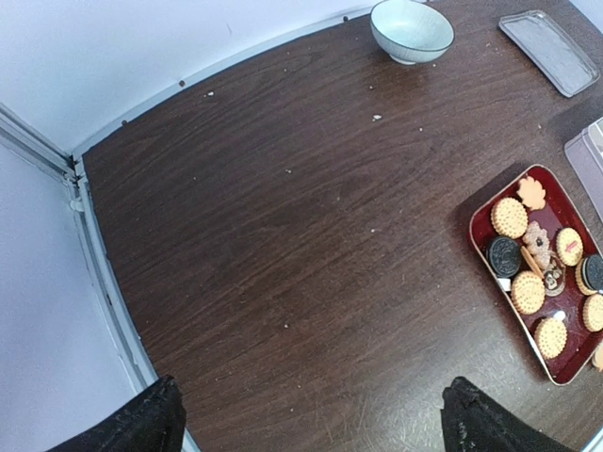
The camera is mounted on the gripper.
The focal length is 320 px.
- Which image direction, right or left, takes a centred tool away from the flower-shaped cookie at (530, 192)?
- left
- If the flower-shaped cookie were pushed directly away from the centre of the photo, which way would it move in the image, left or right?
- right
